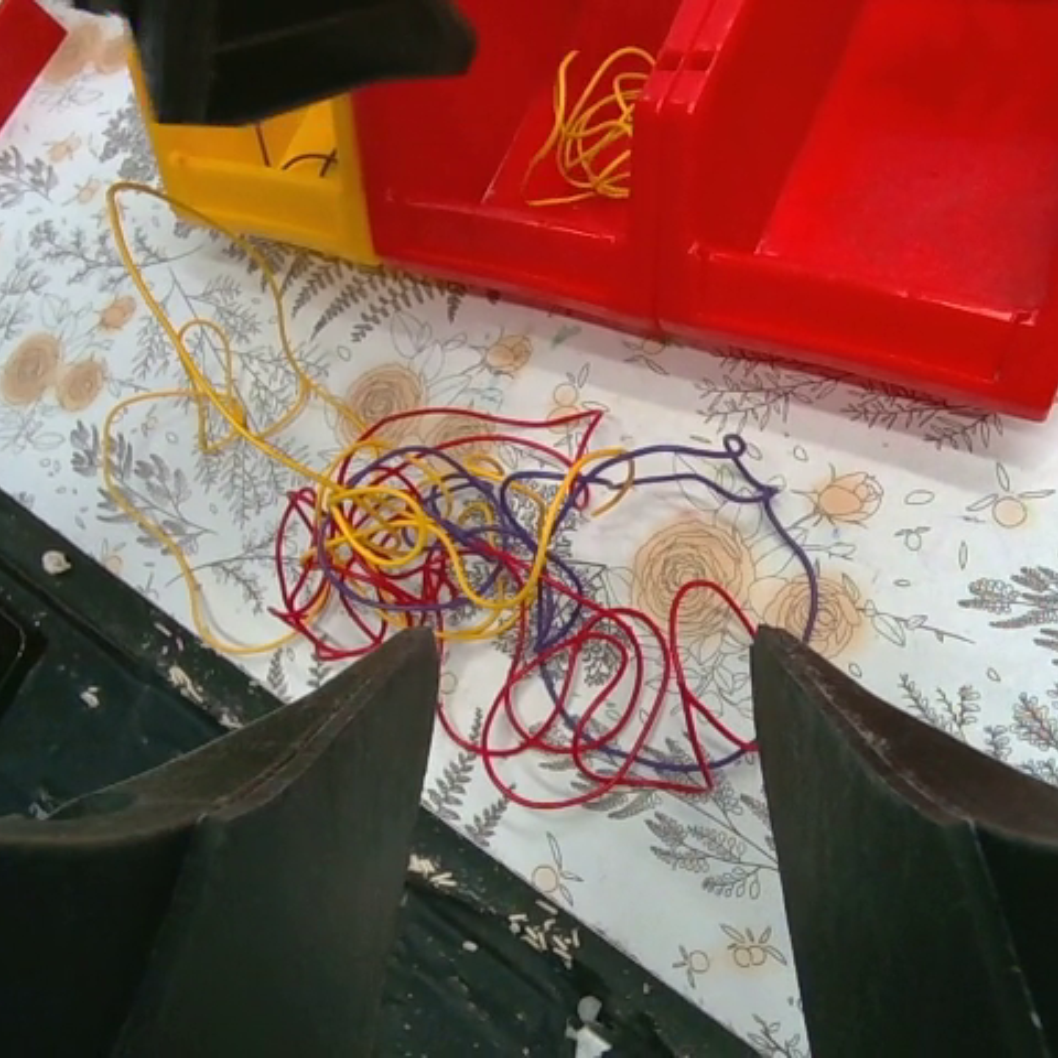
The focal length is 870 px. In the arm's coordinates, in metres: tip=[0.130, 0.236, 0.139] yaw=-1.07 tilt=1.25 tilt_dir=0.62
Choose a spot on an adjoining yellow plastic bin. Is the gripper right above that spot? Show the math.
Adjoining yellow plastic bin: at (263, 181)
Where the gripper would land: (739, 738)
Gap right in the image ≈ -0.169 m
Gap up in the image ≈ 0.218 m
Image right, in the arm's axes = (cos(yaw), sin(yaw)) = (cos(-1.07), sin(-1.07)) = (0.480, -0.877)
Image up, in the arm's axes = (-sin(yaw), cos(yaw)) = (0.877, 0.480)
Move = gap right × image right + gap up × image up = -0.169 × (0.480, -0.877) + 0.218 × (0.877, 0.480) = (0.110, 0.253) m
New position = tip + move = (0.130, 0.236) + (0.110, 0.253) = (0.240, 0.489) m
Length of the move = √(0.110² + 0.253²) = 0.276 m
Lined up (within 0.02 m)? 0.276 ≥ 0.02, so no
